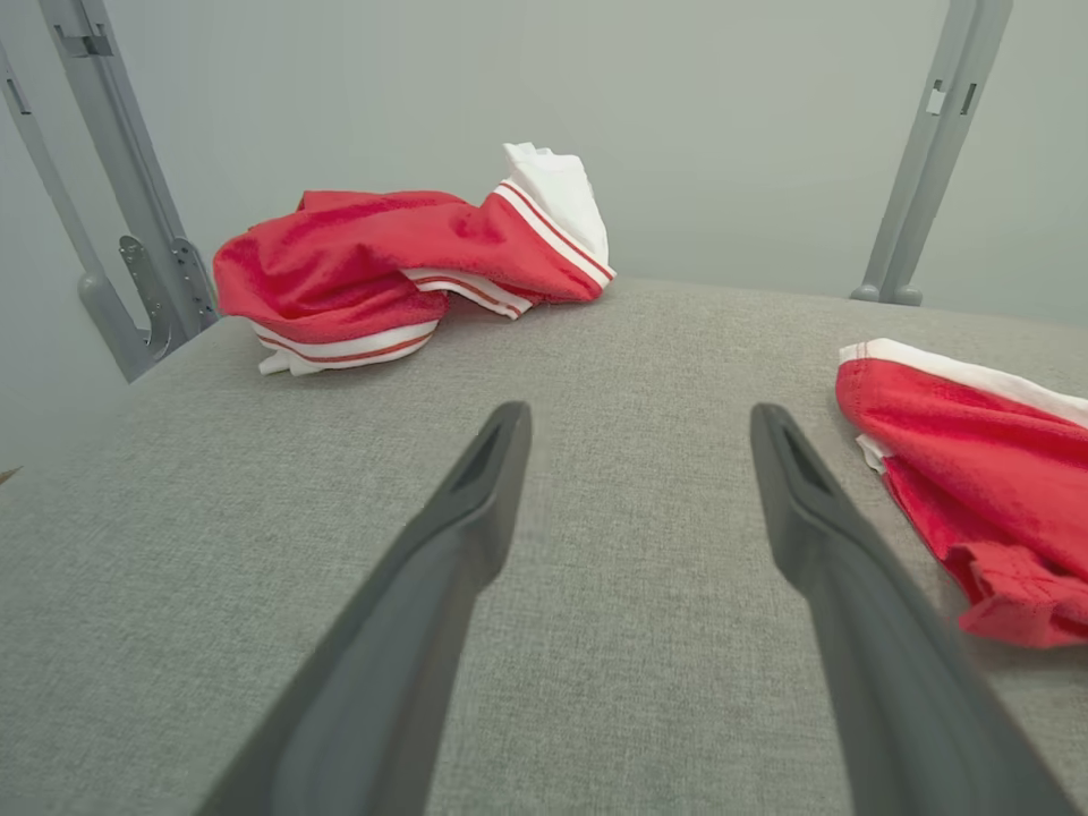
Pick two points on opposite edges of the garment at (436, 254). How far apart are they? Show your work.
Real span ≈ 23.2 cm
Opposite edges: (221, 306), (600, 216)
Span in the image = √((600 - 221)² + (306 - 216)²) = 390 px
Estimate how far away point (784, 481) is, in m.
0.089
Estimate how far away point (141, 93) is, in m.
0.591
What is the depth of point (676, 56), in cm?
57.5
